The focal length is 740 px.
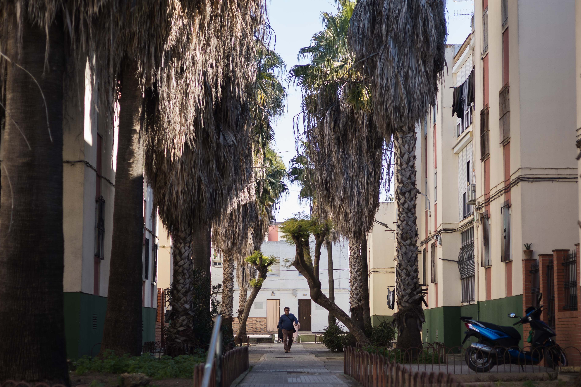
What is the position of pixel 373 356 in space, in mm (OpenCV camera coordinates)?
(1214, 2386, 10729)

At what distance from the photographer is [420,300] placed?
17189 millimetres

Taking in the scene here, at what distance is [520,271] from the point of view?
17.1 meters

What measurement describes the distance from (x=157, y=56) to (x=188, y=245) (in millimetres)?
7046

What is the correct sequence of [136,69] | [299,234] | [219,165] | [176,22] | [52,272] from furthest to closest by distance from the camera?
[299,234] → [219,165] → [136,69] → [176,22] → [52,272]

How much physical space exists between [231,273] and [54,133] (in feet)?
76.4

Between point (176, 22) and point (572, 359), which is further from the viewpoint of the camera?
point (572, 359)

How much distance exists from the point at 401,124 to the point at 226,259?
15.8 m

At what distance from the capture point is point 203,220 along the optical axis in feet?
55.5

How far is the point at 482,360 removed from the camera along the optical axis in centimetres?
1378

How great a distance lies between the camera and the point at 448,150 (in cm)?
2845

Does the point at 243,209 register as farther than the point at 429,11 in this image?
Yes

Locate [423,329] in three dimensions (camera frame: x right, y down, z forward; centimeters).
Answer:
(532, 545, 2953)

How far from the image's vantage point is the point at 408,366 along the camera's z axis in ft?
50.3

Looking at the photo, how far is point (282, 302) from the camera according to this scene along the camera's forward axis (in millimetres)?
59092

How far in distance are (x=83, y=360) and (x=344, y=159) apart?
12.7m

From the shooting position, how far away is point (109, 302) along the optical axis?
13917 mm

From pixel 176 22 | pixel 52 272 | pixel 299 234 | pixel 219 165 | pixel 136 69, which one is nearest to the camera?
pixel 52 272

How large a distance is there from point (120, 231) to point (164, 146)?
203 centimetres

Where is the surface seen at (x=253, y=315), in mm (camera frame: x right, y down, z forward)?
(-2942, 9684, 58260)

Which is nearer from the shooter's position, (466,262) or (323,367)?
(323,367)

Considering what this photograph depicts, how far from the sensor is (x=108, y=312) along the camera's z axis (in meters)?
13.9

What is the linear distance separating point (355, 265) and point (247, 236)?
6.23m
